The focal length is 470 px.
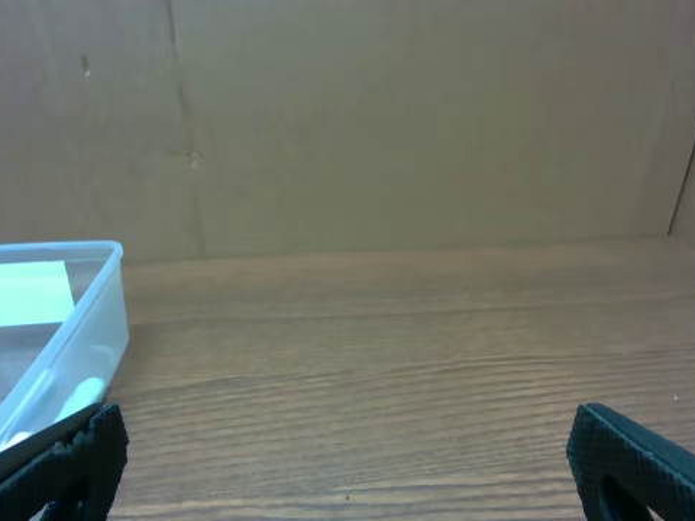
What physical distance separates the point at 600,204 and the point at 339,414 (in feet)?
1.645

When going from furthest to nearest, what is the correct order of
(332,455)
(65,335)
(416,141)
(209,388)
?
(416,141), (209,388), (332,455), (65,335)

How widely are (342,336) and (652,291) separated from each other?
362 mm

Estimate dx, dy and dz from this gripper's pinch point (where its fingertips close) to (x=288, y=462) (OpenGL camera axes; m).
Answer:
(-0.039, -0.104, -0.227)

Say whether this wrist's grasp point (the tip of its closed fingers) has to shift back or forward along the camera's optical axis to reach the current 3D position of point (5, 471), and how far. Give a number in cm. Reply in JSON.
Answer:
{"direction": "back", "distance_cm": 3.0}

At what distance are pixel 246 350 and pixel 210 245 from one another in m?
0.226

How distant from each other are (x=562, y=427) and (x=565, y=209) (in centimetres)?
38.8

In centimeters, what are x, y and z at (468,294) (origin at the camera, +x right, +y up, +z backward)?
(13.6, -3.8, -53.1)

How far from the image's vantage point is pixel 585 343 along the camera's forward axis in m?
0.445

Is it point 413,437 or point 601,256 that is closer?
point 413,437

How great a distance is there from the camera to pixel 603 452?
8.4cm

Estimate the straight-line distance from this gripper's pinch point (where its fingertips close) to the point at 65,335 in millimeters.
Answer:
266

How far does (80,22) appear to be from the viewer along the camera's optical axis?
0.494 metres

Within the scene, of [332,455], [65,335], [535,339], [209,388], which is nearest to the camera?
[65,335]

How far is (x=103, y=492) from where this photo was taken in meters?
0.088

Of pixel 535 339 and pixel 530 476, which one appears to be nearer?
pixel 530 476

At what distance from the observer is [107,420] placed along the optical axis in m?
0.090

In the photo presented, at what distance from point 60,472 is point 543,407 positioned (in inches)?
14.29

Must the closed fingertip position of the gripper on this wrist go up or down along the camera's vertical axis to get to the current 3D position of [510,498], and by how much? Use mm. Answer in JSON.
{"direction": "down", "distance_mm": 115}

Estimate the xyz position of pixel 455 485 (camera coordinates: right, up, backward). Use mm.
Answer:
(70, -146, -305)

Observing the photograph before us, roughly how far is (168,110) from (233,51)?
0.103 m

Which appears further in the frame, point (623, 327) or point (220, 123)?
point (220, 123)

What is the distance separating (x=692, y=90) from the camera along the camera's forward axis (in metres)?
0.600

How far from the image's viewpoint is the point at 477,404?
1.217 ft

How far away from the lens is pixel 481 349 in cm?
43.7

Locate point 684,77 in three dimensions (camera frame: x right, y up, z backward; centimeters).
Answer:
(42.4, 23.1, -59.1)

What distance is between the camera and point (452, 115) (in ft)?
1.907
